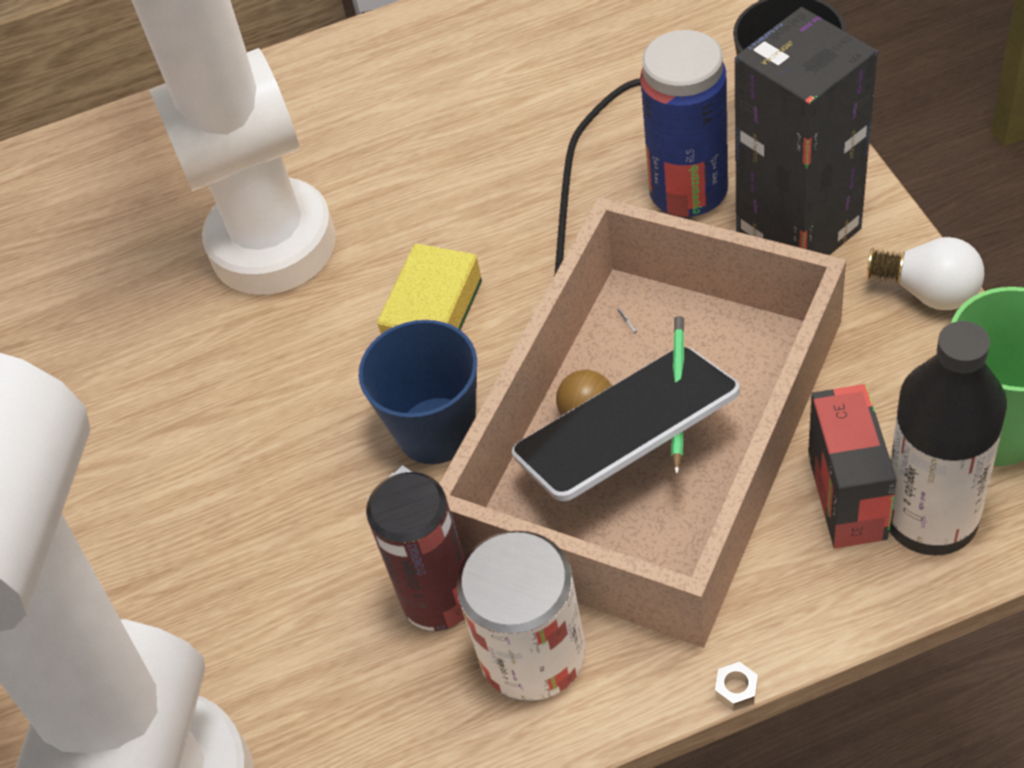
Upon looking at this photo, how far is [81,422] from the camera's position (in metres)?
0.729

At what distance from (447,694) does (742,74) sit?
49.1cm

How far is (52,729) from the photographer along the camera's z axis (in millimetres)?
854

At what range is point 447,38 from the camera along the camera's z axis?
1.442m

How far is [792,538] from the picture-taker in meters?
1.084

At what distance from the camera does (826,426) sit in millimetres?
1039

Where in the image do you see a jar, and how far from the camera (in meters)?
[685, 122], 1.178 meters

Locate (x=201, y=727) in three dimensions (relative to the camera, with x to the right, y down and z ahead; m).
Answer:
(-0.207, 0.229, 1.017)

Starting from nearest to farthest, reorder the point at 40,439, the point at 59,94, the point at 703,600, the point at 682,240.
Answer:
1. the point at 40,439
2. the point at 703,600
3. the point at 682,240
4. the point at 59,94

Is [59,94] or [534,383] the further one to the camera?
[59,94]

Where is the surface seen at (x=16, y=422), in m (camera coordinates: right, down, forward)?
(-0.225, 0.017, 0.692)

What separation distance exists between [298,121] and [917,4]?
1.480 m

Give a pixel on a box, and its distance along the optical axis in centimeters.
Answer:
(851, 466), 101.8 centimeters

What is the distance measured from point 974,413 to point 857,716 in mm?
974

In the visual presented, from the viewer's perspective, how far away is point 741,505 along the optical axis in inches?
40.23

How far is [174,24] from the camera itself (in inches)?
40.44

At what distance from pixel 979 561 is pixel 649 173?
41.6cm

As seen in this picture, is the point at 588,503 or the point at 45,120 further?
the point at 45,120

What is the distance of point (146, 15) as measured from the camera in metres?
1.026
